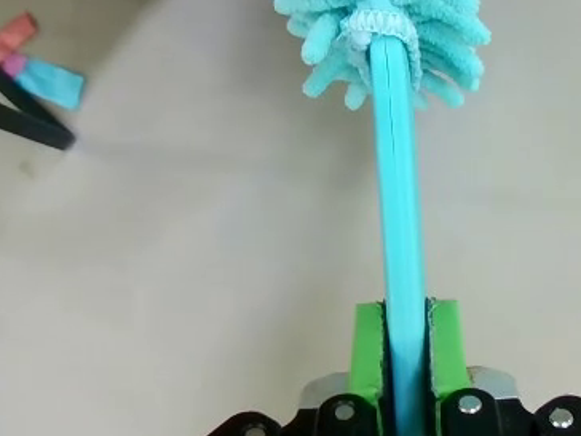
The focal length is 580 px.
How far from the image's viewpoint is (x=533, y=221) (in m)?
0.314

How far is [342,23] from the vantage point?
13.9 centimetres

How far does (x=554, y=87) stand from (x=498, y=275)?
11.8cm

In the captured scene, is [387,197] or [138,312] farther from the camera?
[138,312]

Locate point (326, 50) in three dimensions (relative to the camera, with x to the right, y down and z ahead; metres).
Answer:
(0.009, -0.043, 0.145)

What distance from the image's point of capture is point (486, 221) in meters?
0.315

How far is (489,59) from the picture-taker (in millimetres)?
316

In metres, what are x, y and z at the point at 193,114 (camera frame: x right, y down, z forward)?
(-0.055, -0.057, 0.321)

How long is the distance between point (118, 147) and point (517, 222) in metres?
0.233

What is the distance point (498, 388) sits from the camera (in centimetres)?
11.1

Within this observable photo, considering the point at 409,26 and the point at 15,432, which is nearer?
the point at 409,26

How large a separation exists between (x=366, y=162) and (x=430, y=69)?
0.544 feet

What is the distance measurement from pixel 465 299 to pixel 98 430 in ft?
0.751

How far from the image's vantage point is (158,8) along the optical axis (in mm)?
323

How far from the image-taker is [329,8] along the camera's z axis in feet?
0.456

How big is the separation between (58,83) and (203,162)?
4.08 inches

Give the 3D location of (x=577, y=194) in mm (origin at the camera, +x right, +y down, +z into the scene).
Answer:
(168, -12, 313)

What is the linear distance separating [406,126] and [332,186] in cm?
18.4

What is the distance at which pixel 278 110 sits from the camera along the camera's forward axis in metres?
0.320

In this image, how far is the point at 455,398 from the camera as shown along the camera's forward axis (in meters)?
0.105

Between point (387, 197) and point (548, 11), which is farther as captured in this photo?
point (548, 11)
